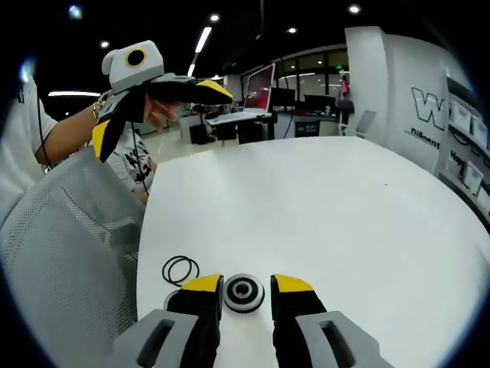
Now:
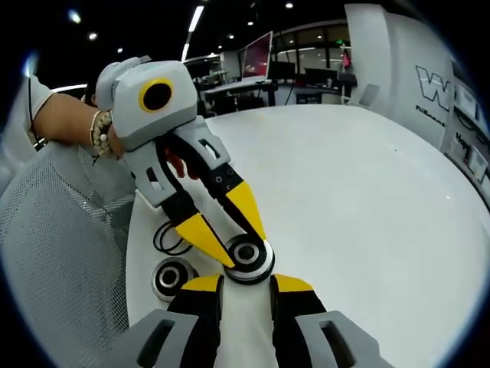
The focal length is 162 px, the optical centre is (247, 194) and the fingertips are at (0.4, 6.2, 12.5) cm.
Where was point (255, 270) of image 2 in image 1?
[249, 303]
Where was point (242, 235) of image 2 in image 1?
[238, 276]
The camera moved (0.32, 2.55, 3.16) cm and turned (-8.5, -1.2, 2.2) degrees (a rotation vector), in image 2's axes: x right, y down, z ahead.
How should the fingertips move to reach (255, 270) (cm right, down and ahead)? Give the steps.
In image 1: (249, 303)
Lens distortion: too large to triangulate
Depth by eye: about 11.0 cm
Right of the camera: about 0.7 cm
Down from the camera: about 5.6 cm
From the fingertips = (right, down, depth) - fingertips = (0.7, 5.6, 11.0) - (0.4, 6.2, 12.5) = (0.3, -0.6, -1.5) cm
Would closing now pinch that exact spot? yes
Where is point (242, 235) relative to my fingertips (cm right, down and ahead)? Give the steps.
In image 1: (238, 276)
Lens distortion: too large to triangulate
Depth by eye: about 13.4 cm
Right of the camera = (x - centre x) * depth / focal length = (242 - 247) * 13.4 / 162 = -0.4 cm
Down from the camera = (y - centre y) * depth / focal length = (235 - 194) * 13.4 / 162 = 3.4 cm
From the fingertips = (right, down, depth) - fingertips = (-0.4, 3.4, 13.4) - (0.4, 6.2, 12.5) = (-0.8, -2.8, 0.9) cm
Would closing now pinch that exact spot? no
